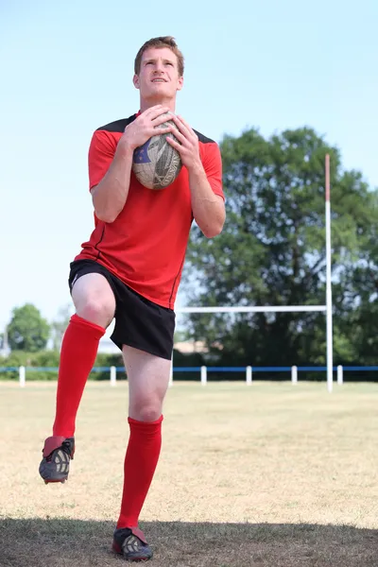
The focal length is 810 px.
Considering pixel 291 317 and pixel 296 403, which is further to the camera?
pixel 291 317

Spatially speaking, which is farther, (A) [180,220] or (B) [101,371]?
(B) [101,371]

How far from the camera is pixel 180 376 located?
1505 inches

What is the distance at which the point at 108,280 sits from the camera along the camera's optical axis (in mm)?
3414

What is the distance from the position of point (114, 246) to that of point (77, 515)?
213 cm

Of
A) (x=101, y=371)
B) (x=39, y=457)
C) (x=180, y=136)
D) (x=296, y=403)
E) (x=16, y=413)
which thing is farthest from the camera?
(x=101, y=371)

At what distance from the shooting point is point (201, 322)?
136 feet

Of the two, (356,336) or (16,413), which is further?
(356,336)

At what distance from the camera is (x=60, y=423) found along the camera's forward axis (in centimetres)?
333

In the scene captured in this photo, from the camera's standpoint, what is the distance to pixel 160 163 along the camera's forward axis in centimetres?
343

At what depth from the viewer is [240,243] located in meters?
42.7

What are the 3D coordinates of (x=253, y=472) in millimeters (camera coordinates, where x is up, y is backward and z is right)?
(-1669, -7184, 573)

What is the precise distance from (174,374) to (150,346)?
35.1 meters

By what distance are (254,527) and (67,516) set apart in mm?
1188

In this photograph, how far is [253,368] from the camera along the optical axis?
37438 millimetres

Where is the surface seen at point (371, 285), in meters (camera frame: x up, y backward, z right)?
(-0.12, -41.84, 9.43)

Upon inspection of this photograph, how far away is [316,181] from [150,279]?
41830mm

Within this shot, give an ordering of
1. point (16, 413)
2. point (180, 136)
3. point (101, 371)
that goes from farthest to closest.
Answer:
point (101, 371), point (16, 413), point (180, 136)

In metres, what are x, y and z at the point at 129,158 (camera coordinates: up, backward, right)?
(0.52, -3.38, -0.25)

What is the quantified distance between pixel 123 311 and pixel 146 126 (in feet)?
2.59

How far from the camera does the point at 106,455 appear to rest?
28.5 feet

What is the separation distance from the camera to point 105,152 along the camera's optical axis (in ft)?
11.8

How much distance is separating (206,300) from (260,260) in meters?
3.56
